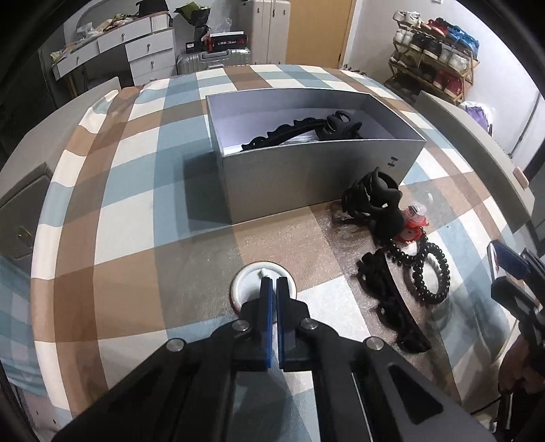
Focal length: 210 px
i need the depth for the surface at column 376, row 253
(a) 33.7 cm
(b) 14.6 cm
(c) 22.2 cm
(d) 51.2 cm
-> (b)
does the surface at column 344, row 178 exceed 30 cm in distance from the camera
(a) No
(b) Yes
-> (a)
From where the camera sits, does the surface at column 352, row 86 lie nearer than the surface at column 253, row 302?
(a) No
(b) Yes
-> (a)
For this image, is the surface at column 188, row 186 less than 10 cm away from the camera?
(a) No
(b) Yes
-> (a)
